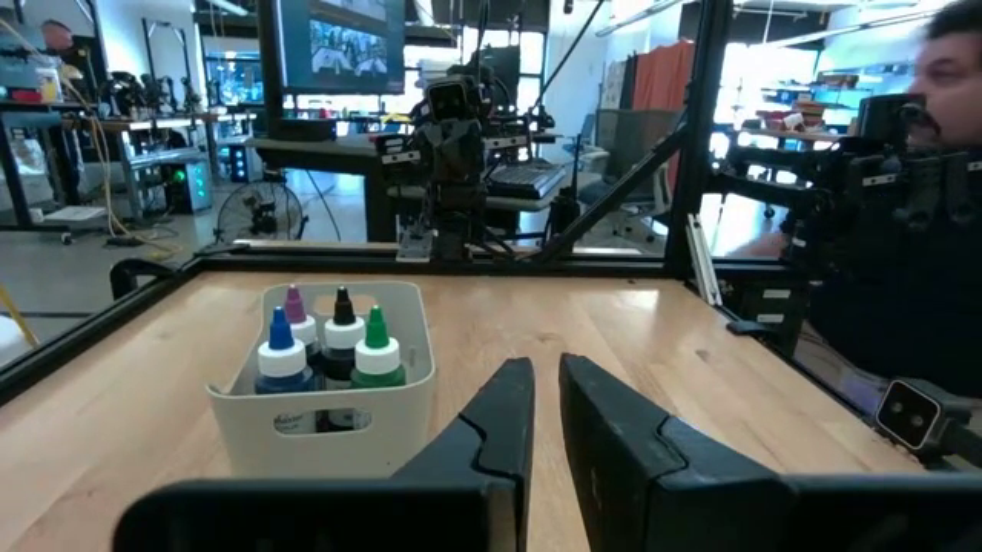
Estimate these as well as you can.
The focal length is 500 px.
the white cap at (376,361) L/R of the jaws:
Left.
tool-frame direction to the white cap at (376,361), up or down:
Down.
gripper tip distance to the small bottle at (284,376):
23.5 cm.
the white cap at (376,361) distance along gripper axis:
16.8 cm.
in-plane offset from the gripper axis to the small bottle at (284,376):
13.7 cm to the left / 10.0 cm down.
